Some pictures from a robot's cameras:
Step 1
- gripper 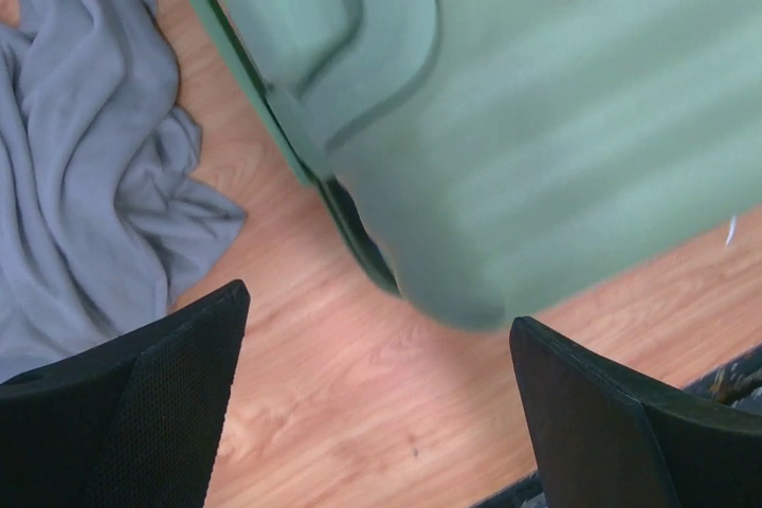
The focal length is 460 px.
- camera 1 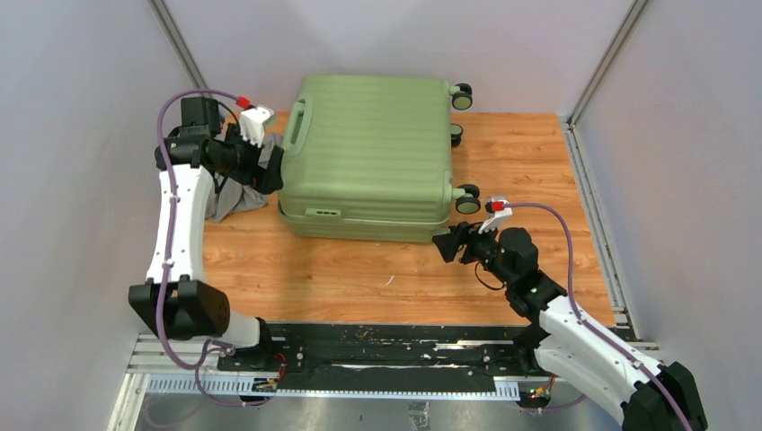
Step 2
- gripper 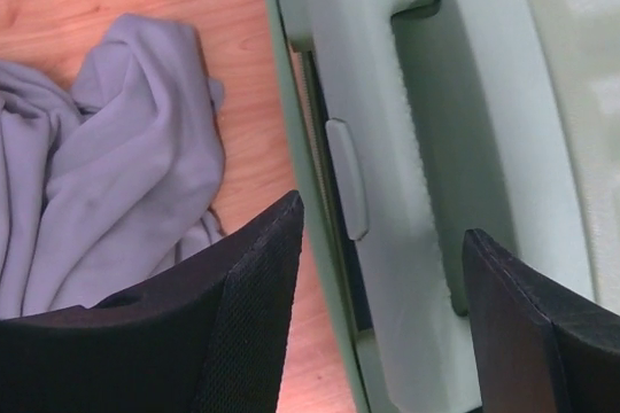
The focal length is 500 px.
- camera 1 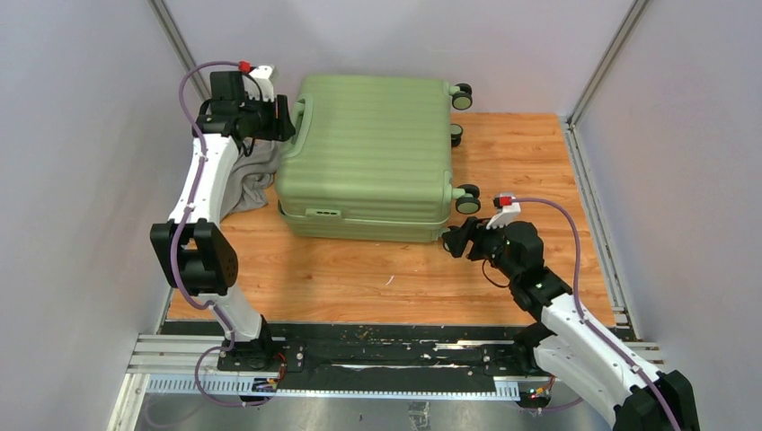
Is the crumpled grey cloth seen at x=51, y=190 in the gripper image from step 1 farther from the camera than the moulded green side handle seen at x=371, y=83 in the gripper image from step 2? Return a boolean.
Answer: true
